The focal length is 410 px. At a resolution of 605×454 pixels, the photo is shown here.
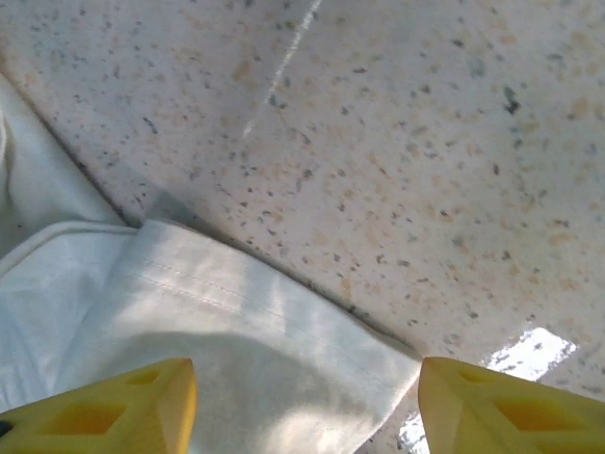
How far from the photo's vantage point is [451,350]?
120 millimetres

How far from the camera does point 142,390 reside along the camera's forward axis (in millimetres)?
75

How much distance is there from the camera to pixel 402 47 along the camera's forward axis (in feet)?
0.339

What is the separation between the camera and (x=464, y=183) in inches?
4.16

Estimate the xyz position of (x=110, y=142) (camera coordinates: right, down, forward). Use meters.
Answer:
(-0.077, -0.034, 0.162)

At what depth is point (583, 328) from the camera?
0.334 feet

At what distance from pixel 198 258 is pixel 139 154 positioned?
49 mm

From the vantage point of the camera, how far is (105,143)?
16.4 cm

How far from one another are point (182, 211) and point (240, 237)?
0.027 metres

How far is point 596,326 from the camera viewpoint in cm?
10.0

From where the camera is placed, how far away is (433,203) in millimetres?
111

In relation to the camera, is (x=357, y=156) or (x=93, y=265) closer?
(x=357, y=156)

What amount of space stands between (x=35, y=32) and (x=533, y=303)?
0.674 ft

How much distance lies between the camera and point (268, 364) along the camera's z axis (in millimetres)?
141

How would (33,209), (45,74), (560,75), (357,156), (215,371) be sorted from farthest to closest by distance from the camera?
(33,209)
(45,74)
(215,371)
(357,156)
(560,75)

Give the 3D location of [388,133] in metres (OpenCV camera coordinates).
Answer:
(0.023, -0.026, 0.111)

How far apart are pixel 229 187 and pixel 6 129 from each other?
11.6cm

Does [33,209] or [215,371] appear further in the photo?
[33,209]

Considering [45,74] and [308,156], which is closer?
[308,156]

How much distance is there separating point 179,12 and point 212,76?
23mm

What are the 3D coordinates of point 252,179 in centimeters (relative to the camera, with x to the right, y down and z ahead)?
(-1.7, -1.6, 13.6)

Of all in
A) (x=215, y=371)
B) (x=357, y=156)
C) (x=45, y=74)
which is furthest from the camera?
(x=45, y=74)

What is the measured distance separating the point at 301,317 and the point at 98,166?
0.107m
